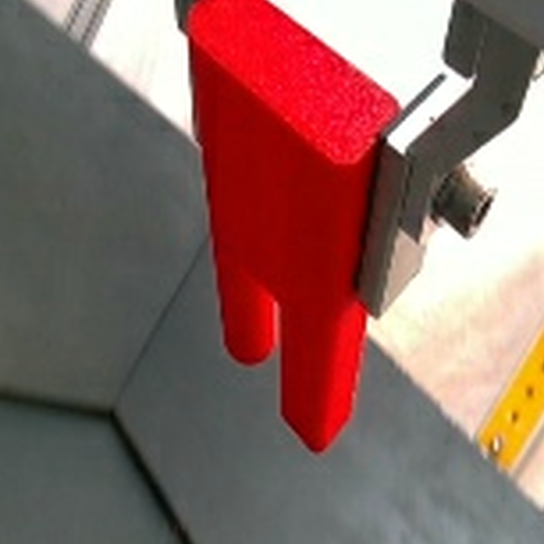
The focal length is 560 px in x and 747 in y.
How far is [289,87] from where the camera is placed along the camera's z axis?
0.119 meters

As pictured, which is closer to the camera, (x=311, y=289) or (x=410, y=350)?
(x=311, y=289)

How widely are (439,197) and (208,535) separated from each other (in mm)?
293

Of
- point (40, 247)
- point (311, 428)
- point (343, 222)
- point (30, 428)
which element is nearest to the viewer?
point (343, 222)

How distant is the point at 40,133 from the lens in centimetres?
38.4

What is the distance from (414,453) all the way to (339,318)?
0.294m

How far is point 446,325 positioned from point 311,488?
21.4cm

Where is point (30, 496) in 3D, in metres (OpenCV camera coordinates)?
(-0.133, 0.093, 0.299)

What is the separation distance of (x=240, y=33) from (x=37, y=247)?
0.942 ft

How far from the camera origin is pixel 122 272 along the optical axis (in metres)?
0.436

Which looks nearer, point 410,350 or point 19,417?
point 19,417

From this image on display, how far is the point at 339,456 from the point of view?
39.7cm

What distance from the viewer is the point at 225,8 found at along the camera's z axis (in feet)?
0.431

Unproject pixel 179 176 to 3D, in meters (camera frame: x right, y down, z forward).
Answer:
(-0.084, -0.065, 0.511)

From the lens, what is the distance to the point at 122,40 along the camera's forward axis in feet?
2.839

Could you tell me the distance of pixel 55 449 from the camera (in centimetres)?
34.6

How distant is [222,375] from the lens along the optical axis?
17.16 inches

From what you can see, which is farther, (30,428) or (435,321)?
(435,321)

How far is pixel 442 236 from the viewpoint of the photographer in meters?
0.536

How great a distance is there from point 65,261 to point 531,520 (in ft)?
1.145

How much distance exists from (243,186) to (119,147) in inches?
13.29

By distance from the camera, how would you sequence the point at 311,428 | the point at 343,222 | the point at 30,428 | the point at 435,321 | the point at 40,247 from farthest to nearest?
the point at 435,321, the point at 40,247, the point at 30,428, the point at 311,428, the point at 343,222

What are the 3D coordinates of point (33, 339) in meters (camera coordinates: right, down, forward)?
(-0.156, 0.033, 0.360)
